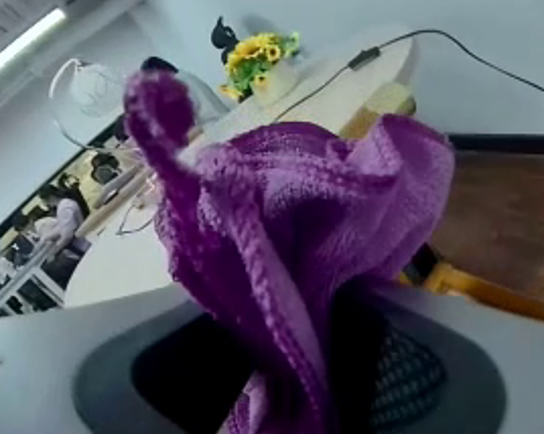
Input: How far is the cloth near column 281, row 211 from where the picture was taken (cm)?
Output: Its depth is about 8.7 cm.
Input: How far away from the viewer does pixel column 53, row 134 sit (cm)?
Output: Approximately 312.0 cm.
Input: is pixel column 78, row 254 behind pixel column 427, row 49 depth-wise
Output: yes
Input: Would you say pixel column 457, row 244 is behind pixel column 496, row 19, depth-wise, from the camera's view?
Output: yes
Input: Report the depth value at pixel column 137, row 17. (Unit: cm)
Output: Roughly 289.1 cm.
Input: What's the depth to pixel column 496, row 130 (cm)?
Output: It's about 92.5 cm away.
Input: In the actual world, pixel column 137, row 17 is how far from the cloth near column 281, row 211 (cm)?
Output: About 393.0 cm.
